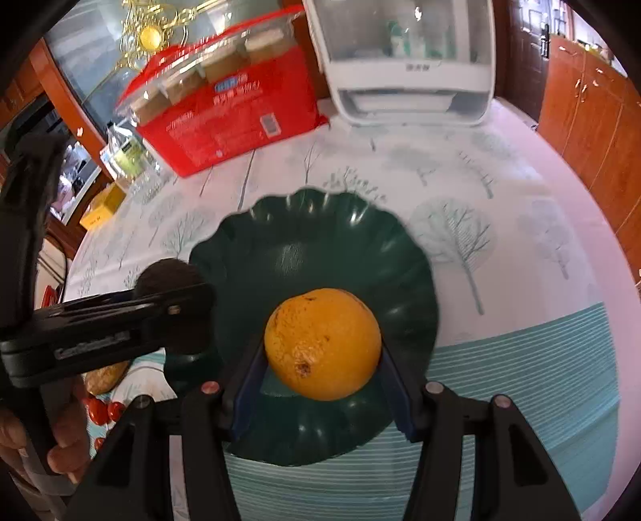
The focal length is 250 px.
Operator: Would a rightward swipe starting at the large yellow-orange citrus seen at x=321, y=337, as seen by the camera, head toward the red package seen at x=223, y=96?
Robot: no
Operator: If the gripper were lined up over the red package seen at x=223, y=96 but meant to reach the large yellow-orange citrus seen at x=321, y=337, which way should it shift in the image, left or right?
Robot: right
